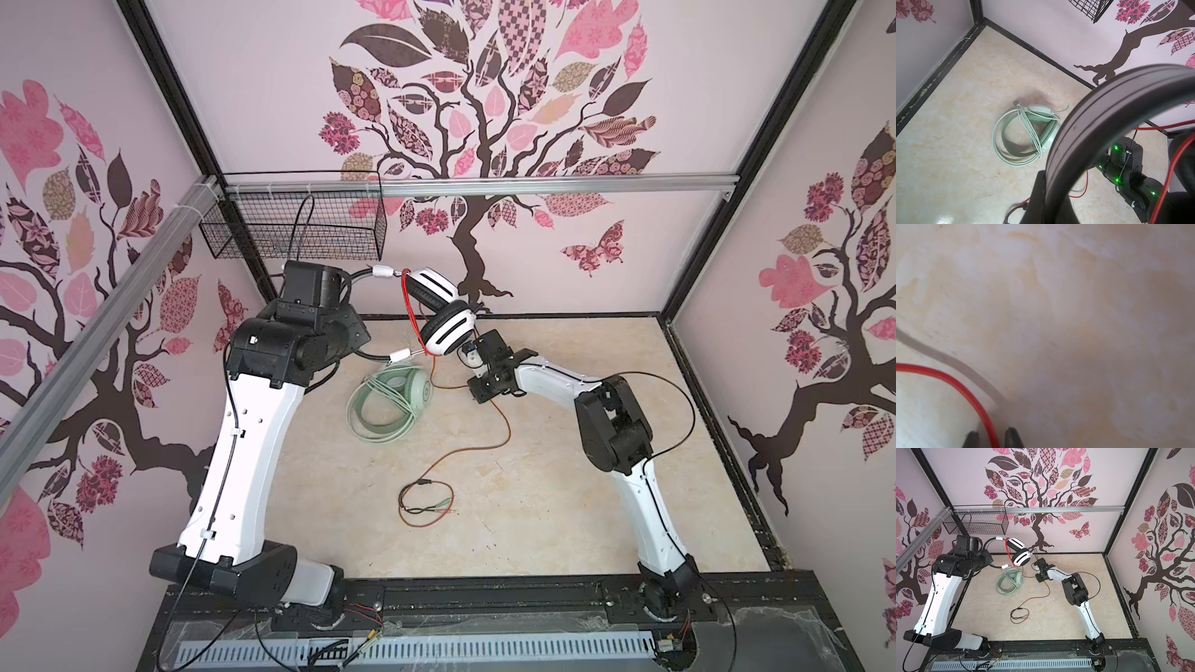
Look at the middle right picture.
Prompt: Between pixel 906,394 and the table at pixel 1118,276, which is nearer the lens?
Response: pixel 906,394

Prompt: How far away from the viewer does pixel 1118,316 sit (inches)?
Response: 4.4

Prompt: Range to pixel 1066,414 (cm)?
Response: 10.6

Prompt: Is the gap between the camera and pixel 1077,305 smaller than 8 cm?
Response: no

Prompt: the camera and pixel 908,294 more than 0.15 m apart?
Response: no

